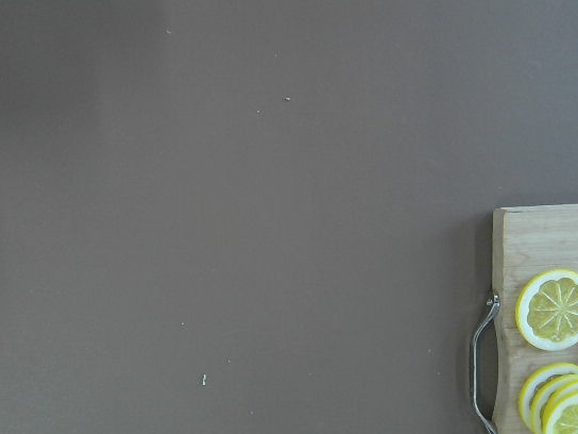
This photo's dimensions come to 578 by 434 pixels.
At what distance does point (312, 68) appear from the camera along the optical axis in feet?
1.101

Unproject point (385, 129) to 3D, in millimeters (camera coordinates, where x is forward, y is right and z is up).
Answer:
(344, 67, 61)

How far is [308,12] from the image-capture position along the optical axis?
33.1 centimetres

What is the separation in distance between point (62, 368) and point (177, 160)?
0.166 m

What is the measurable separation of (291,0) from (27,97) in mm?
187

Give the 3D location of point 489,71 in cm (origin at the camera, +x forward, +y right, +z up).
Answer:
(34.4, 14.1, 10.2)

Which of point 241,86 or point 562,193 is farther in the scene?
point 562,193

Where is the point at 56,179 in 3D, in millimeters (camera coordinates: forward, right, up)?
(332, -156, 25)

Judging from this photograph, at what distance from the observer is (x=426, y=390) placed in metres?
0.368

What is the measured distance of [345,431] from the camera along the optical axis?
1.203ft

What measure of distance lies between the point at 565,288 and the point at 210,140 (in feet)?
0.877

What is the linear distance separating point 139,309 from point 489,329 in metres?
0.251

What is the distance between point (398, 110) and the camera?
34.3 cm

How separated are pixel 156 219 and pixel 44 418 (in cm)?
16.2

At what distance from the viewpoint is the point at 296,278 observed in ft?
1.153

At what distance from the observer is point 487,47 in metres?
0.342

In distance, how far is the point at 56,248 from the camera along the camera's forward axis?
1.107 ft

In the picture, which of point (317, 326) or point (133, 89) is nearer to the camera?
point (133, 89)

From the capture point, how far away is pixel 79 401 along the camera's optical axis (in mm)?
350

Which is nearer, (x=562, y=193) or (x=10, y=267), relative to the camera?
(x=10, y=267)

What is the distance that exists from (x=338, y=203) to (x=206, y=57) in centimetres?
13.4
